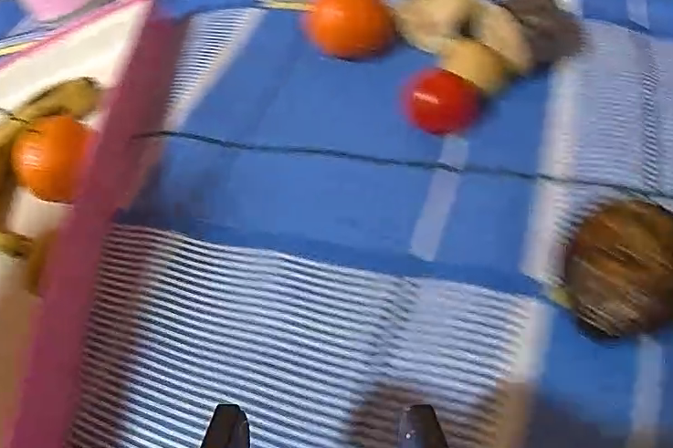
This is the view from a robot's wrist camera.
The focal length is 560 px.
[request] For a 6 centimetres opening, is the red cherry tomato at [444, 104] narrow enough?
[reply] Yes
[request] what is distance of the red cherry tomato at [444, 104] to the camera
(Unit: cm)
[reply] 20.0 centimetres
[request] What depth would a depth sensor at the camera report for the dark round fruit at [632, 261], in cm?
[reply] 13.5 centimetres
